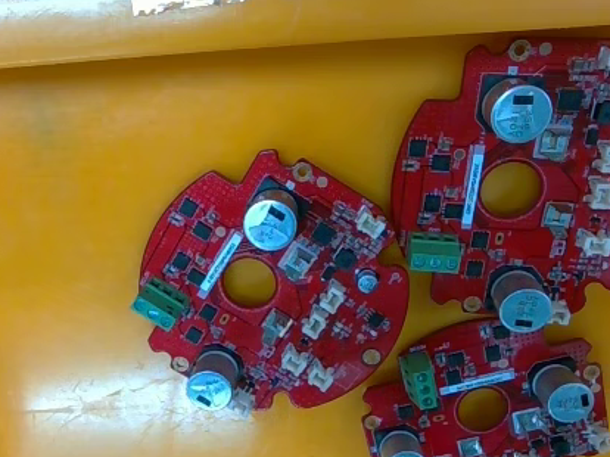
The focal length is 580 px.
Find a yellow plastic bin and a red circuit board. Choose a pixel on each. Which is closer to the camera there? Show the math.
Yellow plastic bin: at (78, 24), depth ≈ 11.1 cm
Red circuit board: at (361, 332), depth ≈ 20.2 cm
Compare the depths: 11.1 < 20.2
Answer: yellow plastic bin
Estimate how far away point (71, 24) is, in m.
0.11
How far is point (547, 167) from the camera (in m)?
0.18
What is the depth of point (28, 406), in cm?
23.6
